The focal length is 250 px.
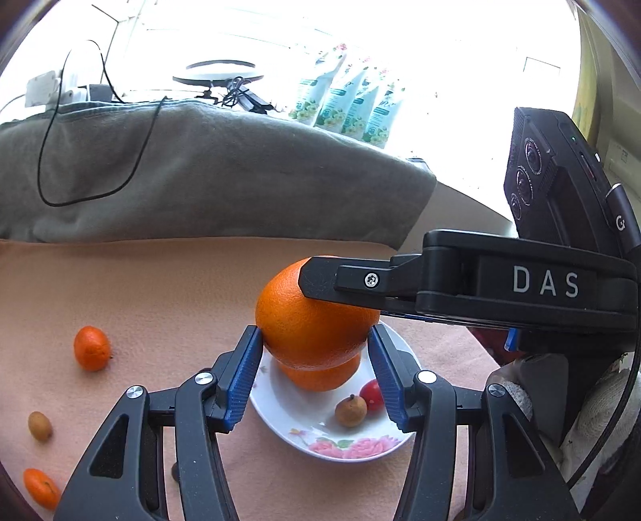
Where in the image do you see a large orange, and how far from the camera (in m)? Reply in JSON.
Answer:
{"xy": [313, 320], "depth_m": 0.109}

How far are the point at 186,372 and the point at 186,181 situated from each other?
8.25 inches

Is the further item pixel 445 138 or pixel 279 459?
pixel 445 138

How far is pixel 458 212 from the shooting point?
54.8 cm

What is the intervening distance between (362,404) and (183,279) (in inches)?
9.53

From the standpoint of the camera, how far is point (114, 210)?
22.3cm

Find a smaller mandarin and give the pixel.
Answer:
(41, 486)

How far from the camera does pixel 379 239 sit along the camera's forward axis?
48.8 centimetres

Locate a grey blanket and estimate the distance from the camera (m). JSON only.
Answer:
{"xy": [200, 168], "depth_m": 0.250}

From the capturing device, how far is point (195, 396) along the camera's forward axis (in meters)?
0.065

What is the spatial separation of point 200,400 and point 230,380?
1.4 cm

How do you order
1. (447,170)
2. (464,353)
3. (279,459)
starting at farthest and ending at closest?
(447,170)
(464,353)
(279,459)

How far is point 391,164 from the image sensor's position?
0.376 metres

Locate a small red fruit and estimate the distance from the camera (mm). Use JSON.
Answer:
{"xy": [372, 394], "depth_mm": 197}

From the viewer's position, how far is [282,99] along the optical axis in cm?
49.6

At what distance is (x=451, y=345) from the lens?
0.320m

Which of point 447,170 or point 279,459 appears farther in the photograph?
point 447,170

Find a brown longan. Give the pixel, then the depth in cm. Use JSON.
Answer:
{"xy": [351, 410], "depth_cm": 18.0}

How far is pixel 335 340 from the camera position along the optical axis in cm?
11.1

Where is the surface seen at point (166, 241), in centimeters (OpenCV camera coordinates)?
(-20.8, -3.5, 29.6)

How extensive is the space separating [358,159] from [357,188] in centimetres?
5.0

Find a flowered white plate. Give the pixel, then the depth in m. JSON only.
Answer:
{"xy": [341, 445], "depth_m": 0.155}

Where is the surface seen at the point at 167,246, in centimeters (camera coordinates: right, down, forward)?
(-20.3, -2.7, 29.3)
